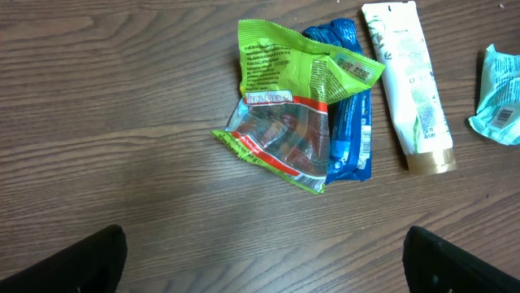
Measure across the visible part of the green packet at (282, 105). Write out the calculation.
Physical size ≈ 12.7 cm
Edge pixels: (256, 163), (313, 41)
Size in pixels = √((313 - 256)² + (163 - 41)²) = 135 px
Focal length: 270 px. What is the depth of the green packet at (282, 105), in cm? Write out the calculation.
Depth = focal length · physical size / size in pixels = 270 · 12.7 / 135 = 25.4 cm
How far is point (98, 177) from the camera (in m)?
0.268
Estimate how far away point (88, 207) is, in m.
0.265
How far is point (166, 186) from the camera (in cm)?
27.9
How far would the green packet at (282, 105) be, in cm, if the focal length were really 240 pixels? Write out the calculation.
Depth = focal length · physical size / size in pixels = 240 · 12.7 / 135 = 22.6 cm
